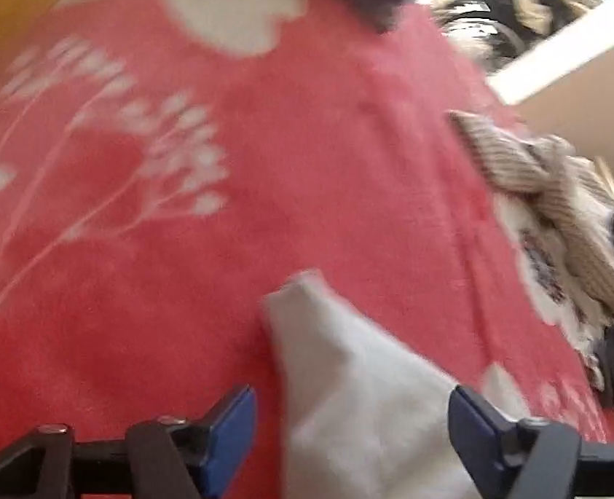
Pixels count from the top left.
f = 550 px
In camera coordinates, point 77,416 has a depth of 0.17 meters.
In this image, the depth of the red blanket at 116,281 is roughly 0.21 meters.
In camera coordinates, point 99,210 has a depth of 0.22 meters.
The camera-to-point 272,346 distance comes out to 0.26 meters.
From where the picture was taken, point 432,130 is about 0.59 meters away.
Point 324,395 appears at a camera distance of 0.23 meters.
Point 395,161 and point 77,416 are 0.36 meters apart.
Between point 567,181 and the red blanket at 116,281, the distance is 0.76 meters.
